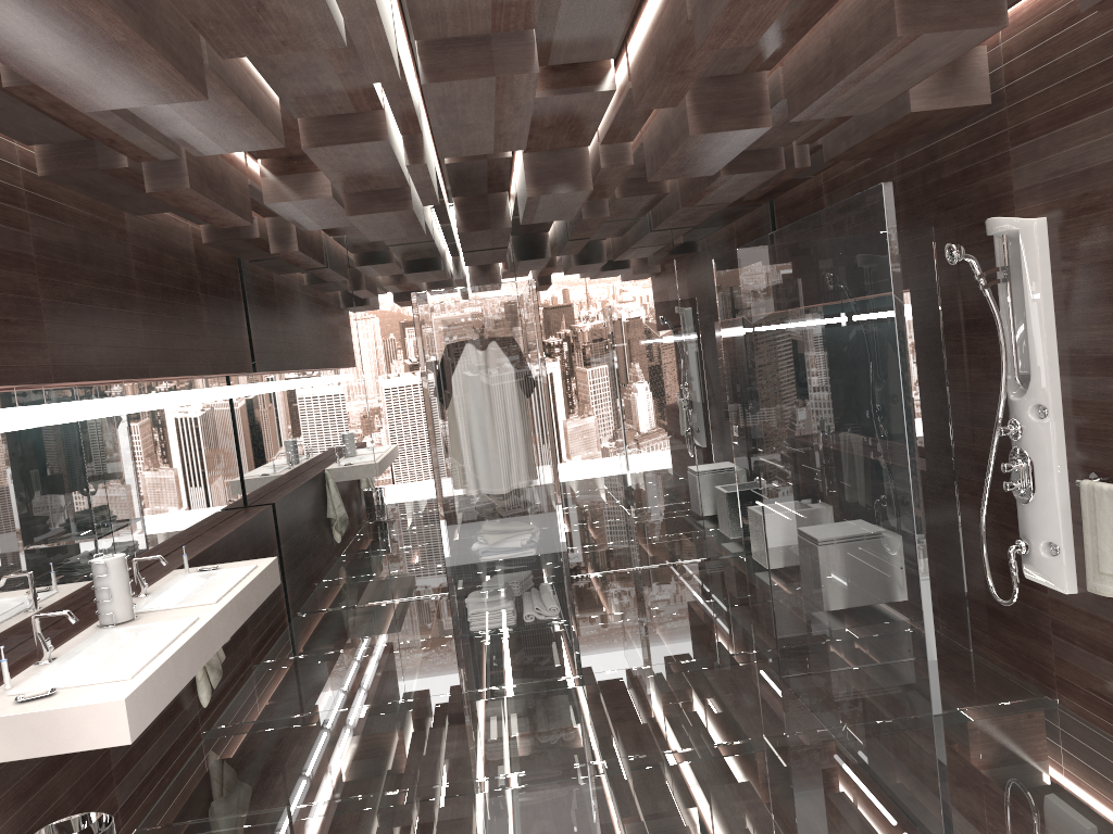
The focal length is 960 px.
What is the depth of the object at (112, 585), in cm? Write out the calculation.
Opposite edges: (108, 554), (116, 624)
Physical size: about 26.9 cm
Size in pixels = sqrt((116 - 108)^2 + (624 - 554)^2) = 70 px
Depth = focal length * physical size / size in pixels = 960 * 26.9 / 70 = 368.9 cm
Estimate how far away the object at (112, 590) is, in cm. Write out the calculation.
Opposite edges: (107, 554), (116, 624)
Physical size: about 26.8 cm
Size in pixels = sqrt((116 - 107)^2 + (624 - 554)^2) = 71 px
Depth = focal length * physical size / size in pixels = 960 * 26.8 / 71 = 362.4 cm
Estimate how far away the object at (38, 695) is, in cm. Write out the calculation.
Opposite edges: (15, 699), (55, 691)
Physical size: about 12.0 cm
Size in pixels = sqrt((55 - 15)^2 + (699 - 691)^2) = 41 px
Depth = focal length * physical size / size in pixels = 960 * 12.0 / 41 = 281.0 cm
